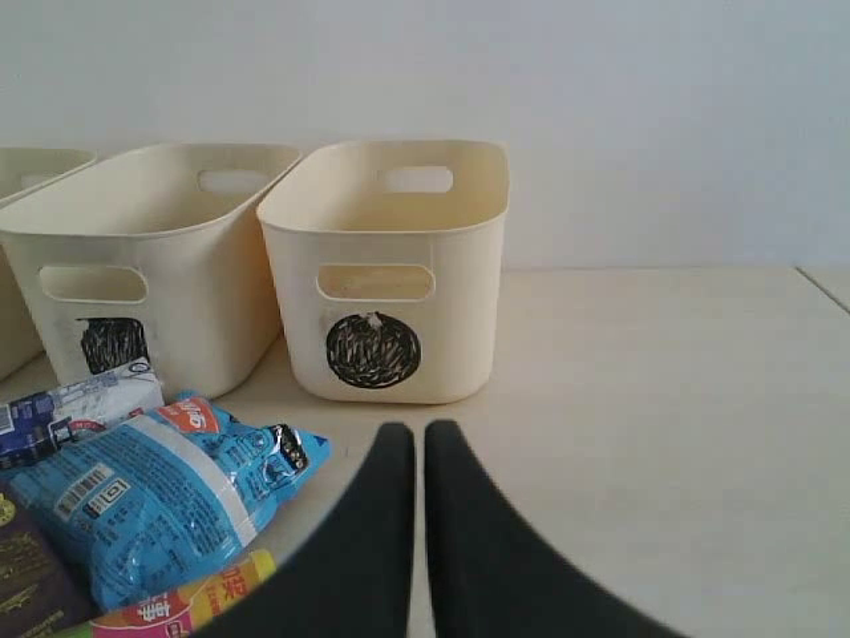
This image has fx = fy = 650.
(1) Verify: width of the circle bin near 379,255 > 23 cm?
a. No
b. Yes
Solution: a
(2) what is distance of the circle bin near 379,255 to the camera
a. 83.8 cm
b. 41.8 cm
c. 167.8 cm
Solution: b
